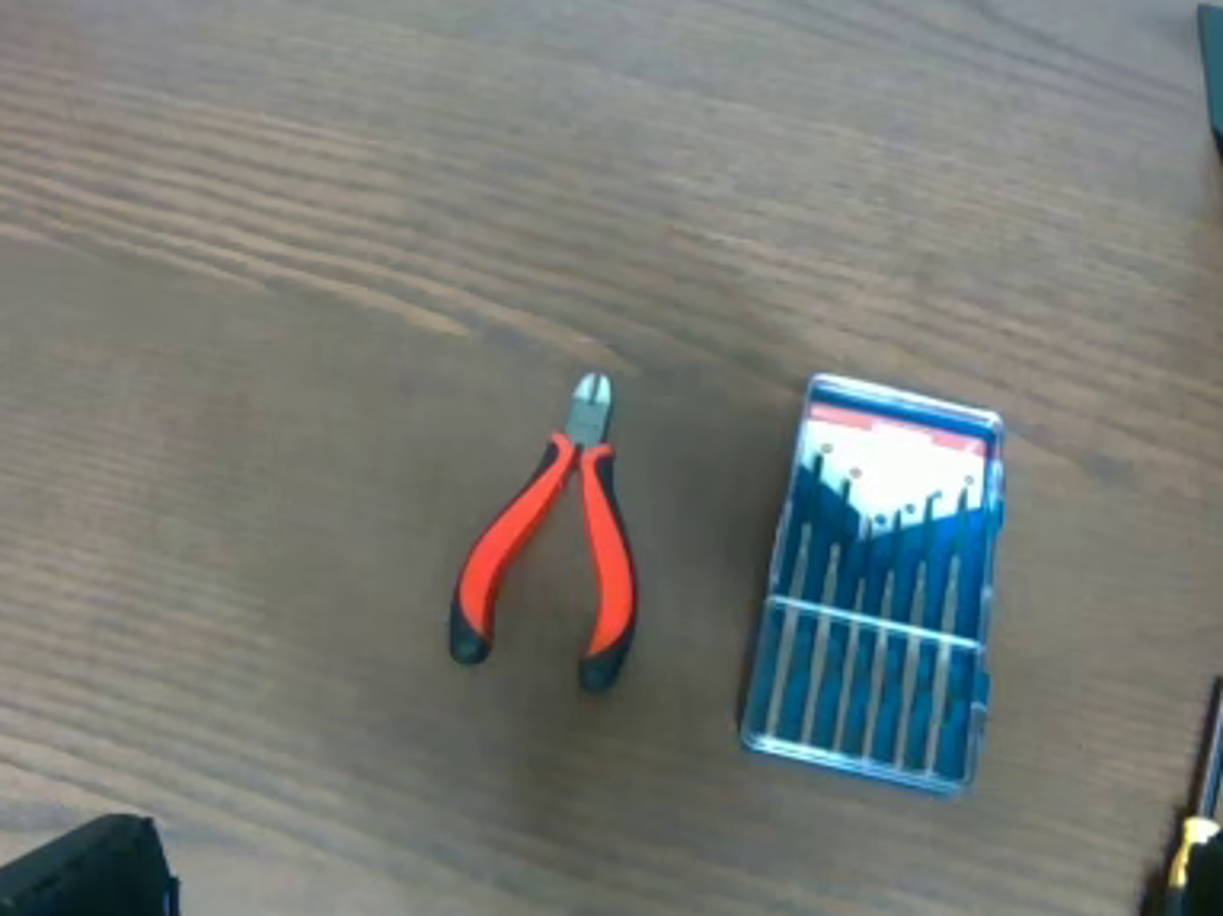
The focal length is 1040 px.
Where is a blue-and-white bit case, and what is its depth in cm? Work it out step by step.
Location: (882, 588)
Edges: (770, 561), (992, 605)
Size in pixels = sqrt((992 - 770)^2 + (605 - 561)^2) = 226 px
True size: about 7.3 cm
Depth = focal length * true size / size in pixels = 1040 * 7.3 / 226 = 33.6 cm
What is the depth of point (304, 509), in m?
0.34
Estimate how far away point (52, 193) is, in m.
0.38
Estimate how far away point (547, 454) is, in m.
0.35
